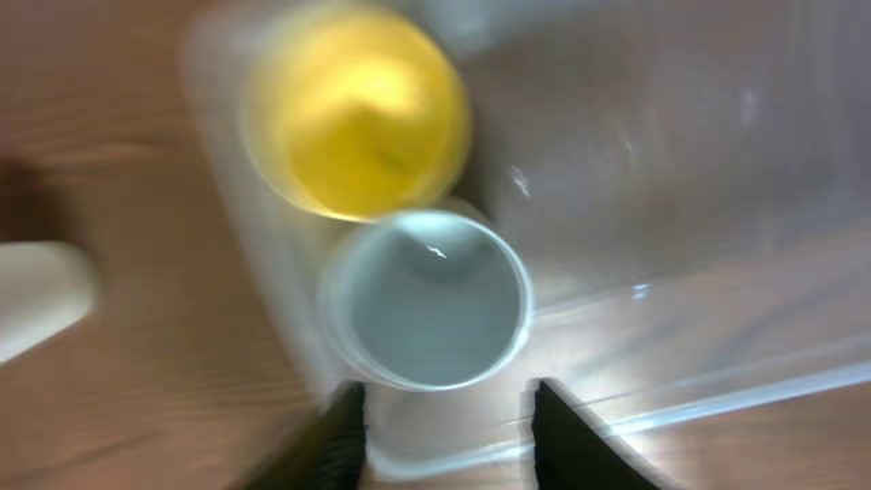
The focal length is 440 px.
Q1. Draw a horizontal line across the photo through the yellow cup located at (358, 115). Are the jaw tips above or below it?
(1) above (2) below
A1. (2) below

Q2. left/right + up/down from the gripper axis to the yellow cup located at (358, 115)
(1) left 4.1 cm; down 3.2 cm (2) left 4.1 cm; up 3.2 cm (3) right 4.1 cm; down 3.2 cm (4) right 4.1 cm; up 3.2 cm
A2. (2) left 4.1 cm; up 3.2 cm

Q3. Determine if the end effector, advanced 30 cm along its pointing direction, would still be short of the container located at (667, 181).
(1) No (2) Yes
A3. (1) No

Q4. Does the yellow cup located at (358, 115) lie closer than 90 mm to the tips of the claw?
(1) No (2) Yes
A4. (1) No

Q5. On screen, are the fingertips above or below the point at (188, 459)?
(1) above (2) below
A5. (1) above

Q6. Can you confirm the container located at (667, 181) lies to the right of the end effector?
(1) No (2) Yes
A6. (2) Yes

